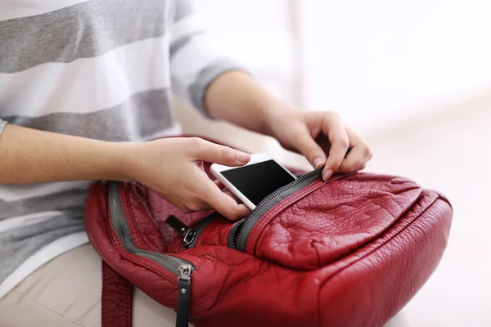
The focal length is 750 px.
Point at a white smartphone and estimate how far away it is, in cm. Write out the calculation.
Pixel: (254, 178)
Edge pixels: (218, 180), (295, 176)
Size in pixels = √((295 - 218)² + (180 - 176)²) = 77 px
Actual size ≈ 9.5 cm
Distance from the camera = focal length × actual size / size in pixels = 750 × 9.5 / 77 = 92.5 cm
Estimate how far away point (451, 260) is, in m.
1.23
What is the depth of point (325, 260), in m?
0.79
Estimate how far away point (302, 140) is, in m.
1.01
